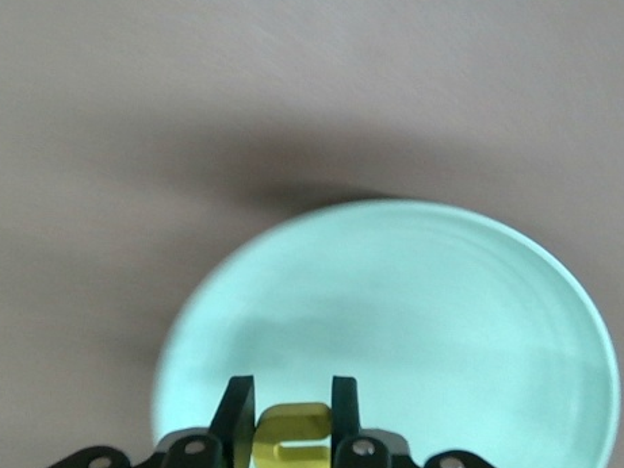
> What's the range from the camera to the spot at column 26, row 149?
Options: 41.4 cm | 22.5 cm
22.5 cm
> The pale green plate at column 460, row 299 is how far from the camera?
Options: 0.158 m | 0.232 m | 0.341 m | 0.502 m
0.232 m
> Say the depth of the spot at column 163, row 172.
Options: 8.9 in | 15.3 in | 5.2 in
8.9 in
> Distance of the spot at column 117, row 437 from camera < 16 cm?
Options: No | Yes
No
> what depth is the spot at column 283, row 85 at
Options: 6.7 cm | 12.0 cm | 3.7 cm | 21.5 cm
21.5 cm
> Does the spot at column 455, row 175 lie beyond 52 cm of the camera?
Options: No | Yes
No
